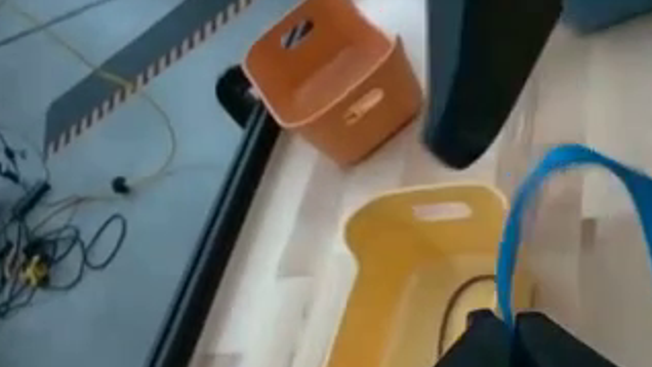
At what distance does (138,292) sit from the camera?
2.19m

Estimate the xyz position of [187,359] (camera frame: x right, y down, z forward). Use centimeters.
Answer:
(-9.2, 12.1, 47.2)

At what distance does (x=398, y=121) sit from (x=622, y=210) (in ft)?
0.62

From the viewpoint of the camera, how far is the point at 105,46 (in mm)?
3703

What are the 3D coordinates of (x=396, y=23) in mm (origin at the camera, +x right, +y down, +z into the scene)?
(64, -138, 584)

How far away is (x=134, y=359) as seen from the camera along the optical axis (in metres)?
2.00

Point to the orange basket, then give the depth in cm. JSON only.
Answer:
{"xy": [335, 70], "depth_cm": 58.4}

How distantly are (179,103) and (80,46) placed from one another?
137.2cm

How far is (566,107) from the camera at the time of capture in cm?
40.8

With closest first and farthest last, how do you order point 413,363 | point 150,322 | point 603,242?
point 603,242, point 413,363, point 150,322

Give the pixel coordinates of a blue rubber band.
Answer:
(622, 259)

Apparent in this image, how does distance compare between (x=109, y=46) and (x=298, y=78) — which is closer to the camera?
(x=298, y=78)

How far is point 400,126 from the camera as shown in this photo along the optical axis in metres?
0.49

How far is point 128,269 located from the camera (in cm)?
230.2

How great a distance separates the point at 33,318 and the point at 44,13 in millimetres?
2805

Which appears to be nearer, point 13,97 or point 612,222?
point 612,222

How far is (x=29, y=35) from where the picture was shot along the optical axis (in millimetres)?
4548

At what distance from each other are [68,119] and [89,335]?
147.8 cm

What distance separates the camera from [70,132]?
3.28 metres

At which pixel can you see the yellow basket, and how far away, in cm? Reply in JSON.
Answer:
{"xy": [384, 331], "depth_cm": 37.4}
